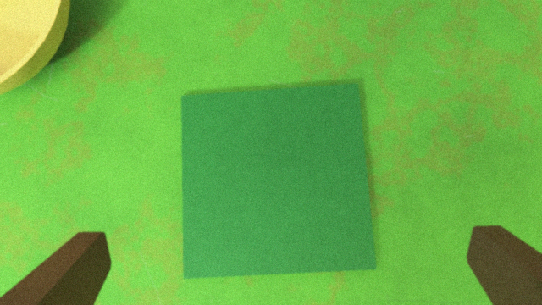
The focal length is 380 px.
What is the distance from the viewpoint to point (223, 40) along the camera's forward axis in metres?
0.233

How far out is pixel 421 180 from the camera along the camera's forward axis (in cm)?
21.1

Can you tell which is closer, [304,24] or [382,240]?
[382,240]

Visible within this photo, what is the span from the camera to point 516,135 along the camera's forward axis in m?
0.213

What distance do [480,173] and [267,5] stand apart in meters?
0.158

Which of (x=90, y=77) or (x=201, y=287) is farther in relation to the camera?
(x=90, y=77)

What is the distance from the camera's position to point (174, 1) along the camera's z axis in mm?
239

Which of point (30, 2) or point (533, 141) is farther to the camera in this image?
point (30, 2)

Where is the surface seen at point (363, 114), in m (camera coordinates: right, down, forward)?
(0.054, -0.022, 0.220)

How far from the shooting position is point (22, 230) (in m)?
0.219

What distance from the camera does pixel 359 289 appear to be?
0.203 m

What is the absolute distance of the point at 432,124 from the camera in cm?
21.6

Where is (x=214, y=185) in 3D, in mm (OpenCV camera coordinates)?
(-32, 18, 214)

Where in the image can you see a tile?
(275,183)

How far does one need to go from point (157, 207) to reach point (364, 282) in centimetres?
12.2

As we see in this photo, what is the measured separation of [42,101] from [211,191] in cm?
12.0

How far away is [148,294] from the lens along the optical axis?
8.22 inches

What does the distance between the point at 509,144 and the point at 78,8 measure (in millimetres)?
272
